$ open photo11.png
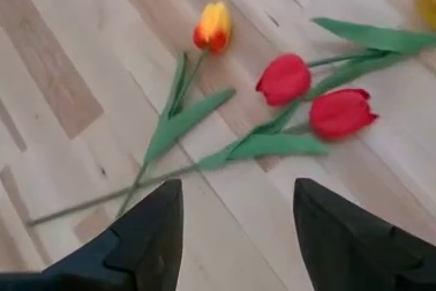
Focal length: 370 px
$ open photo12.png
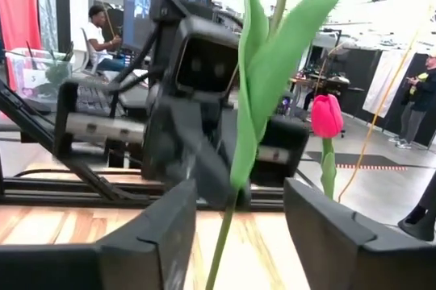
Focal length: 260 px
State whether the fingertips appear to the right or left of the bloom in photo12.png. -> left
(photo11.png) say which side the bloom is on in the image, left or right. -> right
